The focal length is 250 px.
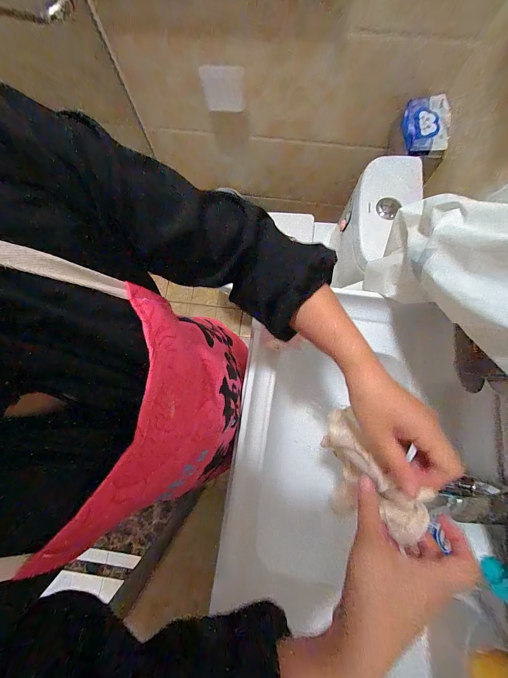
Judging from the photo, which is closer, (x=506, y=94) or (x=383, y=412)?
(x=383, y=412)

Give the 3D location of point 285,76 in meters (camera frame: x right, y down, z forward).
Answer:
(0.100, -0.831, 0.802)

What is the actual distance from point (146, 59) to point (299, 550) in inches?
55.48

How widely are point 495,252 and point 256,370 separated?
42.4 centimetres

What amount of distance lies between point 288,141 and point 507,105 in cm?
63.1

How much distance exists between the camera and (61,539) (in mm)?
175

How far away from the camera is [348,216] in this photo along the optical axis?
0.76 metres

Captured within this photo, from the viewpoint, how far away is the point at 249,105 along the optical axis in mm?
866

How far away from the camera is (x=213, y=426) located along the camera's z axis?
0.36 meters

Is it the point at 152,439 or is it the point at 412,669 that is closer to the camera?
the point at 152,439

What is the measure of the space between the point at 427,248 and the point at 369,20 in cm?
73.0

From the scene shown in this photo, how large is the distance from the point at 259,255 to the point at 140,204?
5.07 inches

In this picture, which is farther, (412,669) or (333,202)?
(333,202)

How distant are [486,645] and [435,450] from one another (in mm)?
373

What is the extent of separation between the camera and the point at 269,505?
1.940 feet

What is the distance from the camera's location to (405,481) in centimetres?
24.2

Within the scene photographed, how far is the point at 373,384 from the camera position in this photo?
0.841 ft

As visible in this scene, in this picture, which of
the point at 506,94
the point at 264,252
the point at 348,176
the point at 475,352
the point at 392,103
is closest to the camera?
the point at 264,252

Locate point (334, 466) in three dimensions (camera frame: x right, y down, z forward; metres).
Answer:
(0.198, 0.313, 0.622)

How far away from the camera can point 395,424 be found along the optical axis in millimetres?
247

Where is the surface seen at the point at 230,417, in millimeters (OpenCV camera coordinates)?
(-40, 132, 426)

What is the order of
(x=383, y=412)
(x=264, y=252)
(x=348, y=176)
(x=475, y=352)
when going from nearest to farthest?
(x=383, y=412), (x=264, y=252), (x=475, y=352), (x=348, y=176)

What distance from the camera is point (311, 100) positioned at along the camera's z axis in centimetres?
86.4
